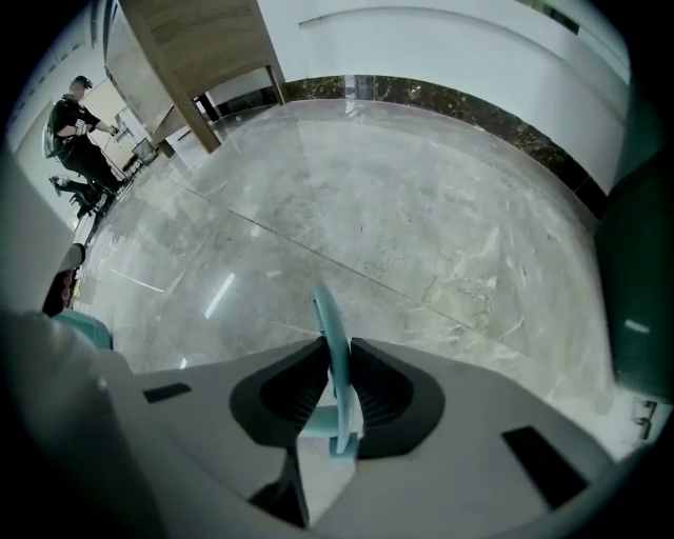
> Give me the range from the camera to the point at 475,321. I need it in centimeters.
13.0cm
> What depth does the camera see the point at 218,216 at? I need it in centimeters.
23.3cm
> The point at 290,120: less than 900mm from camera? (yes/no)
yes
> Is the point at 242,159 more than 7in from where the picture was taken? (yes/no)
yes
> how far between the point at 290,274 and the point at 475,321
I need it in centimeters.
20.9cm
